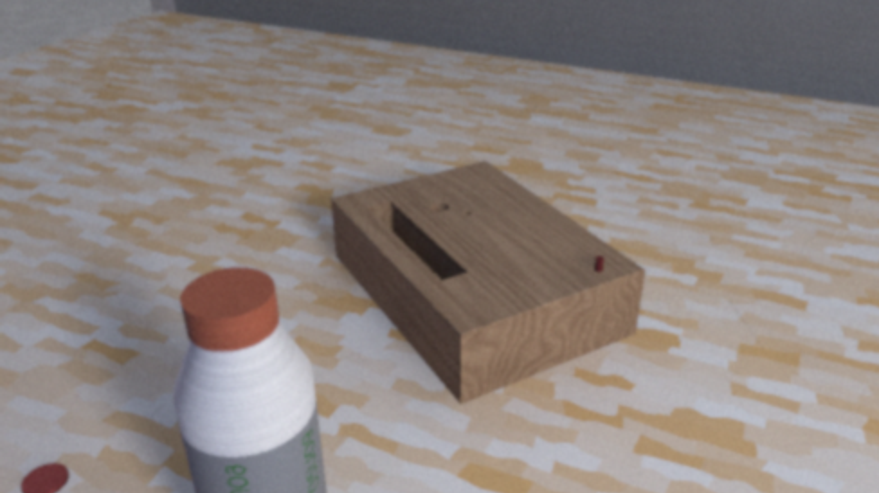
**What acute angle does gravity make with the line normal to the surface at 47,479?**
approx. 0 deg

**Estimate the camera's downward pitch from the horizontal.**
approx. 31 deg

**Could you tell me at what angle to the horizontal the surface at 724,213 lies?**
approx. 0 deg

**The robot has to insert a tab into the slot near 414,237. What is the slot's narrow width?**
approx. 0.6 inches

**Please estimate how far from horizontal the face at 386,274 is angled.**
approx. 90 deg

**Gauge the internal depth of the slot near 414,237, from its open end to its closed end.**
approx. 0.9 inches

